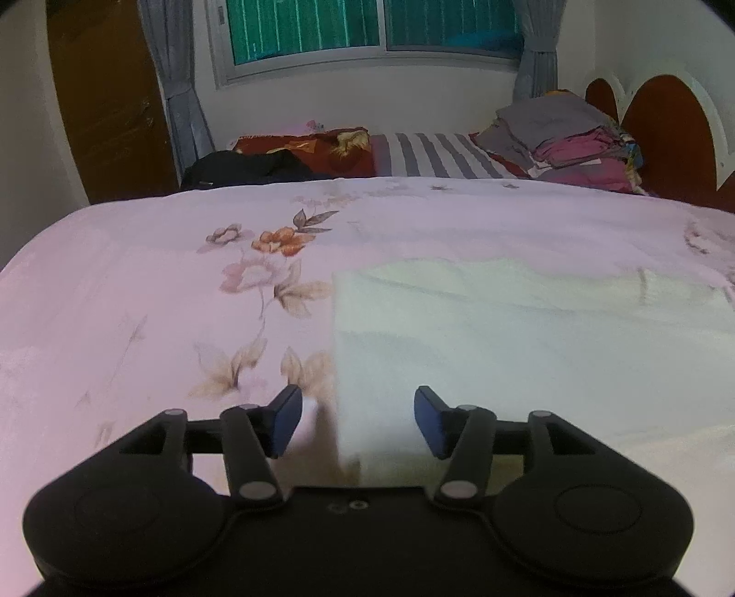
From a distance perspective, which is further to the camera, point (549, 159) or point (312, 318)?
point (549, 159)

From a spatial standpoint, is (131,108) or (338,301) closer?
(338,301)

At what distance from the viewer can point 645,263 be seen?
0.264 m

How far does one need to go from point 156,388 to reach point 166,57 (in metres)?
1.791

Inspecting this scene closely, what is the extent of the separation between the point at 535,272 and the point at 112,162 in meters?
2.311

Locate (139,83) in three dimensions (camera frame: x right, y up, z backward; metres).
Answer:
(-1.220, 1.256, -1.277)

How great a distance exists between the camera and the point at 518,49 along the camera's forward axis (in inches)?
51.14

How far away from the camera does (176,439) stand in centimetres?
7.7

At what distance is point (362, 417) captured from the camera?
17.7 cm

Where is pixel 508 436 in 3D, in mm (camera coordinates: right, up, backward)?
(46, -39, -92)

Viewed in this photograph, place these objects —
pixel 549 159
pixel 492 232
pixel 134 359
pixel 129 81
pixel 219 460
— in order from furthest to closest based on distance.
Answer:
pixel 129 81 → pixel 549 159 → pixel 492 232 → pixel 134 359 → pixel 219 460

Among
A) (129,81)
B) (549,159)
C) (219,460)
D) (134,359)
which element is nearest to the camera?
(219,460)

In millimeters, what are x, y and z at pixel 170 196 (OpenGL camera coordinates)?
(-285, 172, -439)

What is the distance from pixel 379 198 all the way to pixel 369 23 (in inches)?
62.89

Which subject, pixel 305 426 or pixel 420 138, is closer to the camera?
pixel 305 426

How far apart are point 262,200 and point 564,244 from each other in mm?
338

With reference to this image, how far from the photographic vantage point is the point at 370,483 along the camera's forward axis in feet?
0.486

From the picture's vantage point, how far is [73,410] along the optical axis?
0.176 meters

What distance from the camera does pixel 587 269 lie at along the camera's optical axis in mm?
260

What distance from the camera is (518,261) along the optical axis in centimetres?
26.9

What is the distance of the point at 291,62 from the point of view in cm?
137.5

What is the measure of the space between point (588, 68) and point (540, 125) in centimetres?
76.9

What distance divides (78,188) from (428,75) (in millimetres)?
2317
